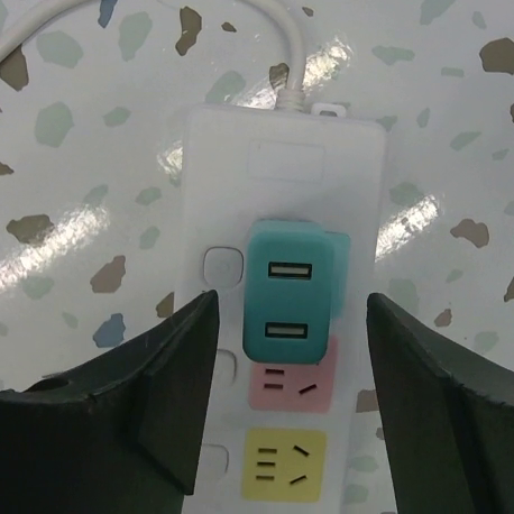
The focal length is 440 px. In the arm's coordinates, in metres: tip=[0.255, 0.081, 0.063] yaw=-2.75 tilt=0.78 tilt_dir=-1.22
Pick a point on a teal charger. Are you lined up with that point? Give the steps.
Teal charger: at (295, 260)
Where the gripper would land if it went straight down: (292, 304)
Error right in the picture ≈ 0.001 m
Error up in the picture ≈ 0.017 m
Picture right, in the arm's axes = (cos(yaw), sin(yaw)) = (cos(-2.75), sin(-2.75)) = (-0.924, -0.382)
Picture up, in the arm's axes = (-sin(yaw), cos(yaw)) = (0.382, -0.924)
Move = error right · picture right + error up · picture up = 0.001 · (-0.924, -0.382) + 0.017 · (0.382, -0.924) = (0.006, -0.016) m
New position = tip + move = (0.255, 0.081) + (0.006, -0.016) = (0.261, 0.065) m
Distance to move = √(0.006² + (-0.016)²) = 0.017 m
Lined up (within 0.02 m)? 0.017 < 0.02, so yes
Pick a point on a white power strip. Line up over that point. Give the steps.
White power strip: at (256, 165)
Where the gripper would land if it went straight down: (292, 304)
Error right in the picture ≈ -0.013 m
Error up in the picture ≈ 0.047 m
Picture right, in the arm's axes = (cos(yaw), sin(yaw)) = (cos(-2.75), sin(-2.75)) = (-0.924, -0.382)
Picture up, in the arm's axes = (-sin(yaw), cos(yaw)) = (0.382, -0.924)
Move = error right · picture right + error up · picture up = -0.013 · (-0.924, -0.382) + 0.047 · (0.382, -0.924) = (0.030, -0.038) m
New position = tip + move = (0.255, 0.081) + (0.030, -0.038) = (0.285, 0.043) m
Distance to move = √(0.030² + (-0.038)²) = 0.048 m
Lined up before moving (within 0.02 m)? 0.048 ≥ 0.02, so no
